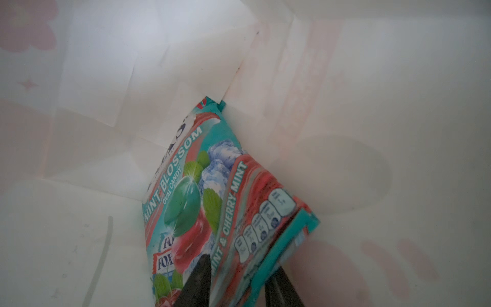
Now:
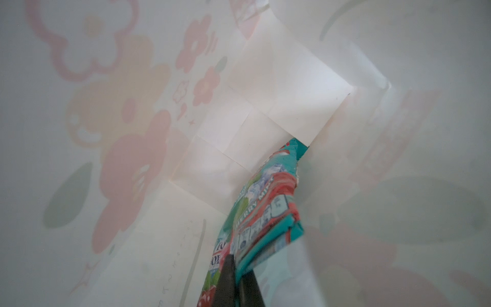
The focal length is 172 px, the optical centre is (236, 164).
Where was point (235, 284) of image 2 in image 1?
on the gripper
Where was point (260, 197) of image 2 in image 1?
moved
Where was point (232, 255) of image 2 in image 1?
on the gripper
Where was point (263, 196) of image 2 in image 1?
moved
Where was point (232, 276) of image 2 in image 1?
on the gripper
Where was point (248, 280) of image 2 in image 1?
on the gripper
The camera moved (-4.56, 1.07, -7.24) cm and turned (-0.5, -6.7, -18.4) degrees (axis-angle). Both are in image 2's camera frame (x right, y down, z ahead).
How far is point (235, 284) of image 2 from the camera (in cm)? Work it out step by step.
In image 1: it moves with the camera, so can't triangulate
Estimated depth ≈ 7.3 cm
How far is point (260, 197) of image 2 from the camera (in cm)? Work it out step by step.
In image 1: it moved, so can't triangulate
Estimated depth ≈ 11.3 cm
